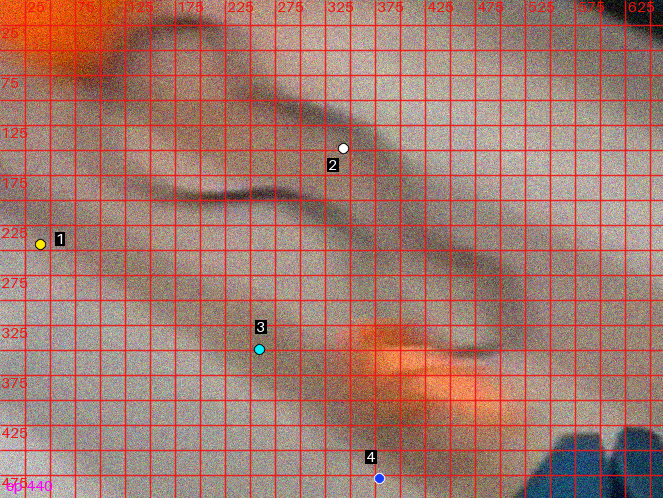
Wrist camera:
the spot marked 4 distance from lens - 0.242 metres
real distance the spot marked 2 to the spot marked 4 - 0.093 metres
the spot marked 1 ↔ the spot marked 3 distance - 0.072 metres
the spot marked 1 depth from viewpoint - 0.290 metres
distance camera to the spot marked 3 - 0.263 metres
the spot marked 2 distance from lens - 0.279 metres
